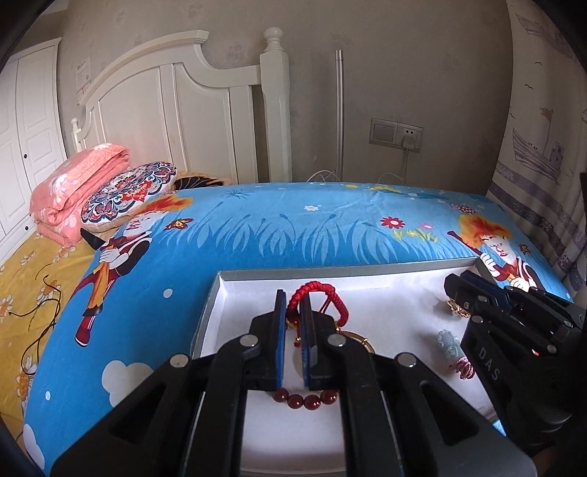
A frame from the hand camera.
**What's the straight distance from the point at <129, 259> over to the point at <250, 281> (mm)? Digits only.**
204

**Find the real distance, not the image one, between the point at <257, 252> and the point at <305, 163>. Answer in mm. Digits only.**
577

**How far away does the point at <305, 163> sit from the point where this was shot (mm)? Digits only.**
769

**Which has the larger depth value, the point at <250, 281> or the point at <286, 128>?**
point at <286, 128>

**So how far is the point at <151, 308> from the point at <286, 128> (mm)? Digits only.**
647

